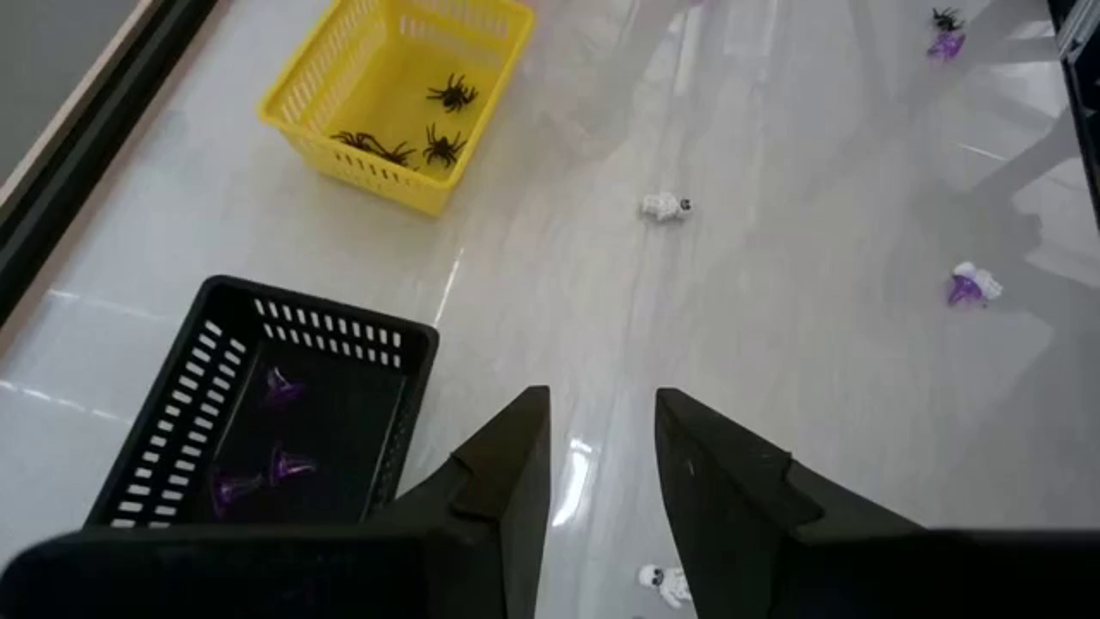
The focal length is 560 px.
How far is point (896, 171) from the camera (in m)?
0.448
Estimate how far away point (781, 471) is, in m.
0.071
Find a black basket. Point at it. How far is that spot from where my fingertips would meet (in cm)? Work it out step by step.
Where the fingertips would meet: at (606, 412), depth ≈ 11.0 cm
Black basket: at (212, 430), depth ≈ 27.5 cm
Ahead = object depth - fingertip depth = 27.5 - 11.0 = 16.5 cm
Right of the fingertips ≈ -18.1 cm
Down from the fingertips ≈ 3.8 cm
Total distance = sqrt(ahead^2 + right^2 + down^2) = sqrt(16.5^2 + (-18.1)^2 + 3.8^2) = 24.8 cm
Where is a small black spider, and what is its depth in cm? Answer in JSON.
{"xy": [456, 95], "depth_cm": 38.3}
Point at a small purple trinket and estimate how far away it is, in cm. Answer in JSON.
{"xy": [293, 465], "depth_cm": 28.2}
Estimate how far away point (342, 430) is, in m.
0.293
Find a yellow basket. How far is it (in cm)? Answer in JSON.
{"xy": [384, 50], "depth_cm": 38.4}
